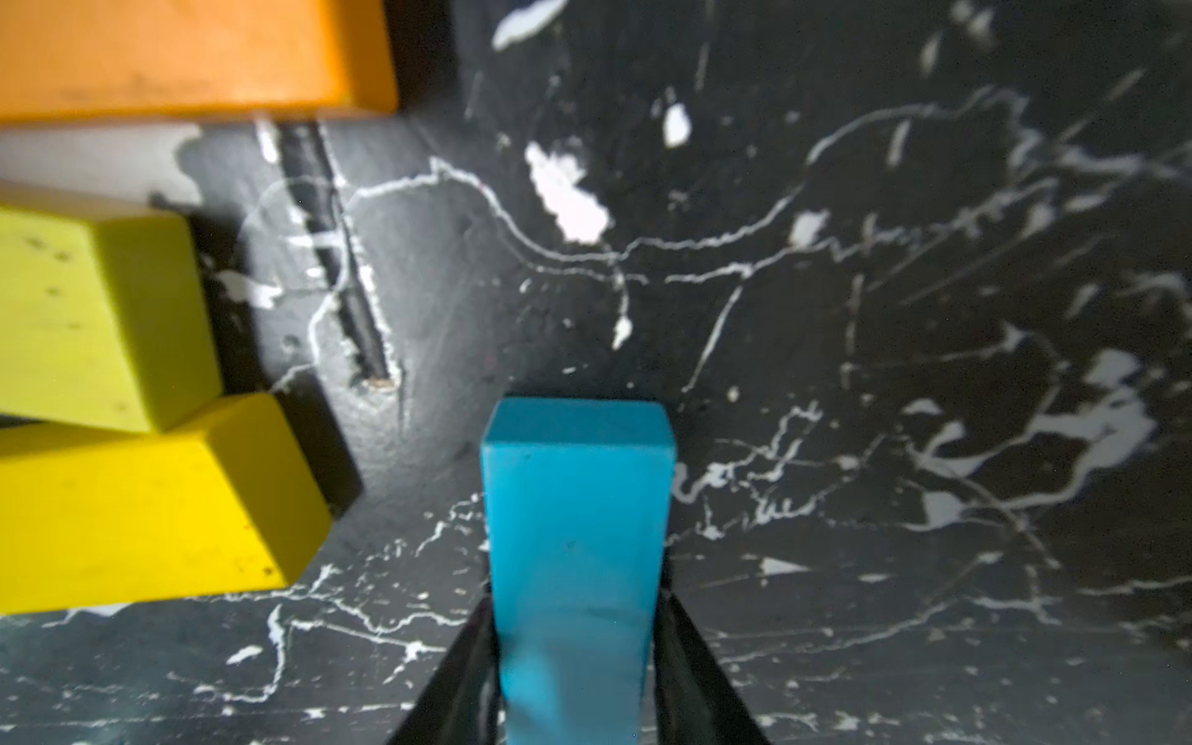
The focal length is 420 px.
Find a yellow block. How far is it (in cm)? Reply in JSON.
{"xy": [192, 510], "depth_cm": 6.5}
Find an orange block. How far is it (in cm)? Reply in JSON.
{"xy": [93, 58], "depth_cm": 4.4}
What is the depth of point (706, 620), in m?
0.10
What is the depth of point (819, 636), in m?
0.10
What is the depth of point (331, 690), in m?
0.11
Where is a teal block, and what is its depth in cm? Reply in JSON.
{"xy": [577, 461], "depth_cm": 6.3}
